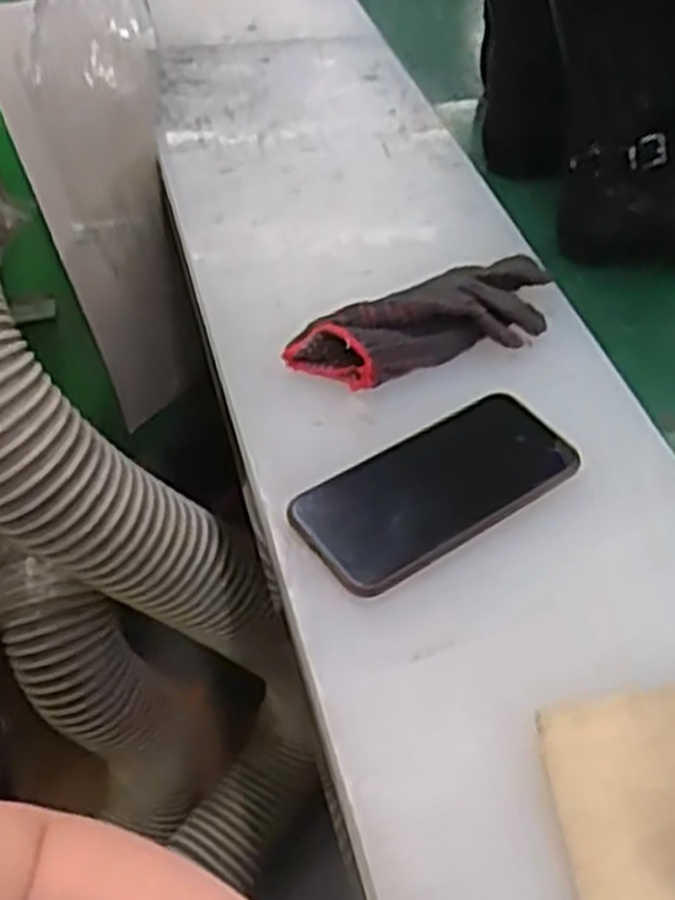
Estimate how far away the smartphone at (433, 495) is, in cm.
53.6
